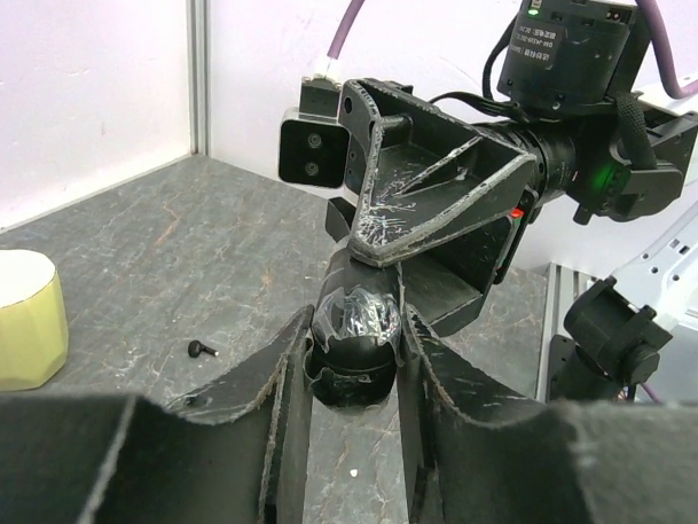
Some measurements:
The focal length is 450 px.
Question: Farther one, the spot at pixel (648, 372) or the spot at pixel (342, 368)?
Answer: the spot at pixel (648, 372)

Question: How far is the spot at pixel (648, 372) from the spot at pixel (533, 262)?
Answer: around 370mm

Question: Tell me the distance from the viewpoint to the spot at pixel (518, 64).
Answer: around 232mm

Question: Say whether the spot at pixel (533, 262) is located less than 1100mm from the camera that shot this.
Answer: yes

